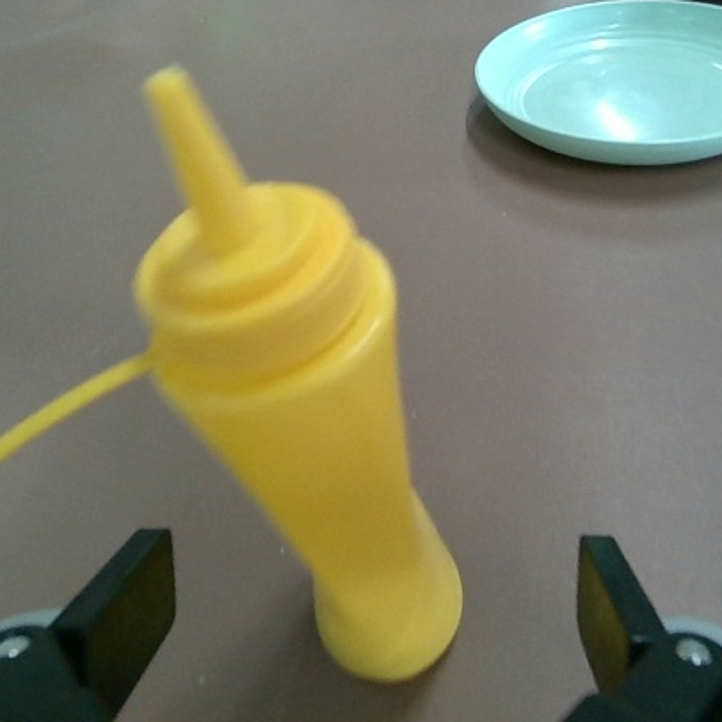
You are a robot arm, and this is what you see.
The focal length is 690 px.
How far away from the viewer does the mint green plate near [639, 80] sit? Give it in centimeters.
44.3 centimeters, roughly.
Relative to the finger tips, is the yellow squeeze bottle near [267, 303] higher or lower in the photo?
The yellow squeeze bottle near [267, 303] is higher in the photo.
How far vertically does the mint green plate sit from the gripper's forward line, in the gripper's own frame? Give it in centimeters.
Offset is 16.7 centimeters up.
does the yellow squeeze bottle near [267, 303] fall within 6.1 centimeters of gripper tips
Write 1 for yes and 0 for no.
0
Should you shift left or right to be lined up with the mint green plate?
Right!
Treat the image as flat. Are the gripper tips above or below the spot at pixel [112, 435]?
The gripper tips appear below the spot at pixel [112, 435] in the image.
